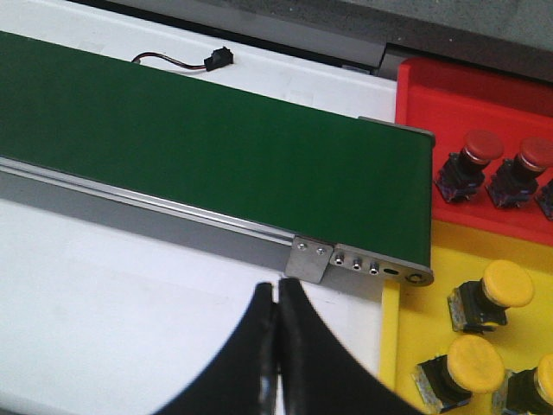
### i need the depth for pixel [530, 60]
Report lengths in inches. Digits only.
19.6

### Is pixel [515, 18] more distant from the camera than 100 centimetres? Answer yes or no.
no

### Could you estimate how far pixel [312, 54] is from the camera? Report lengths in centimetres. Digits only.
59.2

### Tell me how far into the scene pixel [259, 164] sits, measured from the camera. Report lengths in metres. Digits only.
0.382

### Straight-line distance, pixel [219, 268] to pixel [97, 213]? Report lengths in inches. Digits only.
5.2

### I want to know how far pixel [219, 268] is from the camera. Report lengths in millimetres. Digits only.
398

